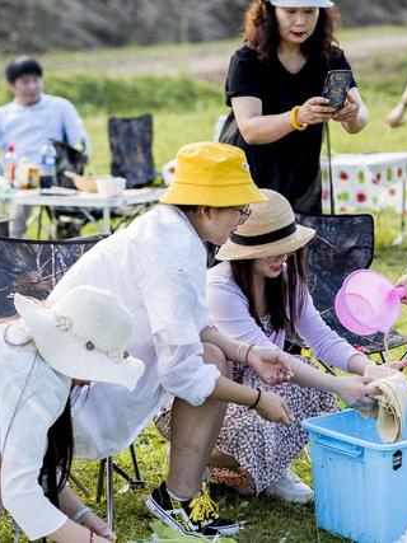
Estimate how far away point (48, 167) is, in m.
10.205
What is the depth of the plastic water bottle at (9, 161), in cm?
1055.3
